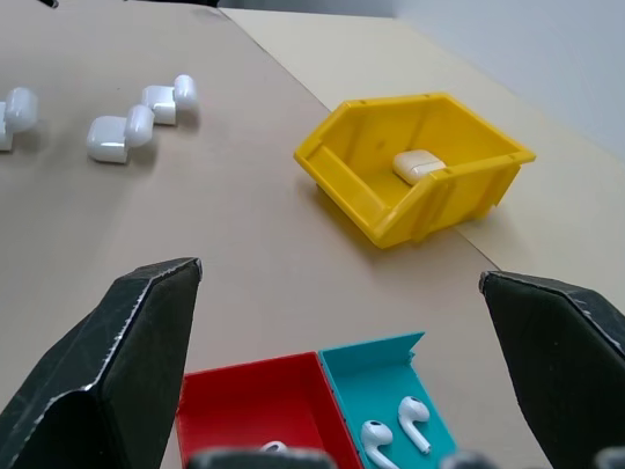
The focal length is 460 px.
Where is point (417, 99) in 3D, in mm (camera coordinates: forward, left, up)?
(438, -100, 130)

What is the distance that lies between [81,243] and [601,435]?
0.308 metres

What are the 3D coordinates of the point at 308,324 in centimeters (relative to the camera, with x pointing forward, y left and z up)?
(29.1, 0.3, -5.8)

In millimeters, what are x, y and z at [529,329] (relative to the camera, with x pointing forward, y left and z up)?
(82, -39, -17)

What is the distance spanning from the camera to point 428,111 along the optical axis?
1.483 ft

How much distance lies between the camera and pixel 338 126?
391 millimetres

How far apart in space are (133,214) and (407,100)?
10.48 inches

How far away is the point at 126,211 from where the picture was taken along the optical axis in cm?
33.4

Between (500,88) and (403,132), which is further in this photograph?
(500,88)

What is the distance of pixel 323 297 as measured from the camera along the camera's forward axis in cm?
31.2

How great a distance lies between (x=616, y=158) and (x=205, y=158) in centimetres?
56.8

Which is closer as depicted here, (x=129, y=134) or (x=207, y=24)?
(x=129, y=134)

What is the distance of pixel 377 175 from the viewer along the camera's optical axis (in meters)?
0.448

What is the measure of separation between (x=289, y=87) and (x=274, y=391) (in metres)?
0.414

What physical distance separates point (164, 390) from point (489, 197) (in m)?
0.371

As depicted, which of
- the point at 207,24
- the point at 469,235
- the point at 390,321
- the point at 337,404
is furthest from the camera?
the point at 207,24

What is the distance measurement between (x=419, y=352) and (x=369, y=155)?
0.680 feet

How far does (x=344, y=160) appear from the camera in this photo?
41.6 centimetres

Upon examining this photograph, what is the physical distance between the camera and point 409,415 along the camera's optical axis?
0.244 meters

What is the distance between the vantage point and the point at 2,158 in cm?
34.7

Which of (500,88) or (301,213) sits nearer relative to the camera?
(301,213)

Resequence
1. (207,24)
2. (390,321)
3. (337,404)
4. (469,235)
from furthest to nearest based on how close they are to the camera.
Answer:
(207,24) > (469,235) > (390,321) > (337,404)

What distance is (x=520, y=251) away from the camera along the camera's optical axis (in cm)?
40.2
